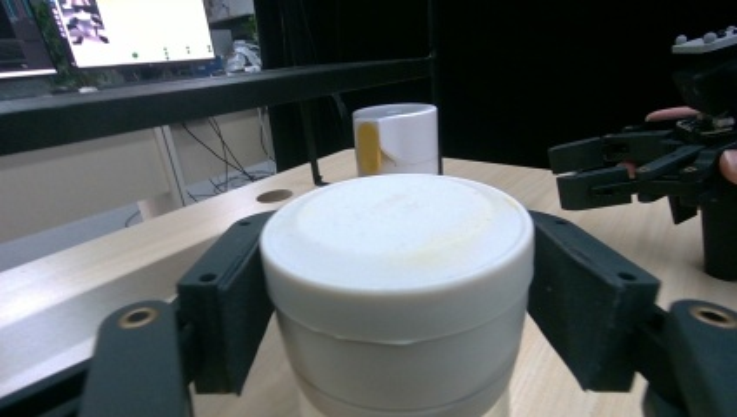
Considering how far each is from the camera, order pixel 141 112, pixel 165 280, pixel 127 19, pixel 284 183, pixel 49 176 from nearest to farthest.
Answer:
pixel 141 112, pixel 165 280, pixel 284 183, pixel 49 176, pixel 127 19

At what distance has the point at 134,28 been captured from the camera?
147.4 centimetres

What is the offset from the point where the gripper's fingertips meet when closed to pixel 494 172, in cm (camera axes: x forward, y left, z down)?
(35.8, -14.8, -5.3)

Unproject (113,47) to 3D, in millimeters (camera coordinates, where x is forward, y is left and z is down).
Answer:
(1428, 971, -617)

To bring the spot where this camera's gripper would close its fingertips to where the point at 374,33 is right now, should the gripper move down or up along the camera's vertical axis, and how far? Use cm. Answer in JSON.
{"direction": "up", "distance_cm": 54.3}

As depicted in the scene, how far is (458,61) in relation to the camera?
0.984 meters

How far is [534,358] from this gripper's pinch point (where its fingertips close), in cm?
13.5

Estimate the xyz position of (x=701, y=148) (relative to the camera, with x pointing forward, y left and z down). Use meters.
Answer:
(0.231, -0.205, -0.037)

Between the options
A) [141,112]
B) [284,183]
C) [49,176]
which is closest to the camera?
[141,112]

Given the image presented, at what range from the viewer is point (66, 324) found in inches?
9.79

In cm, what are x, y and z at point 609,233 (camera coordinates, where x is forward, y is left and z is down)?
(31.0, -19.9, 2.0)

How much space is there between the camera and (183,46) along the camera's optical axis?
1.619 metres

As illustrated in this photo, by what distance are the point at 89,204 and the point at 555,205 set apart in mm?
1242

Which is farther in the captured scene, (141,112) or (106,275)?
(106,275)

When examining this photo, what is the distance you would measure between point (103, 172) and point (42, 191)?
0.493ft

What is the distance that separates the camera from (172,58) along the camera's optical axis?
1593 millimetres

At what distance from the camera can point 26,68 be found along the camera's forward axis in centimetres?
125.9

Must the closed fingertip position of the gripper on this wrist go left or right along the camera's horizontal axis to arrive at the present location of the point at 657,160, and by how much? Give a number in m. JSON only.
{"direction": "right", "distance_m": 0.176}

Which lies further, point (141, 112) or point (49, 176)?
point (49, 176)

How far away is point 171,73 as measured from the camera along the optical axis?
5.255 feet

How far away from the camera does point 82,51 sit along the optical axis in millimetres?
1360

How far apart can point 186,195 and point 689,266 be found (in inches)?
53.58

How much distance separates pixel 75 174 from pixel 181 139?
12.43 inches

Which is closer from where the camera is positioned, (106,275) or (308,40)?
(106,275)

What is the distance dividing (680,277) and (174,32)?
73.47 inches

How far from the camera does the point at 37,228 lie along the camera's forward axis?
3.350ft

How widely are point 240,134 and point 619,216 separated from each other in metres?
1.351
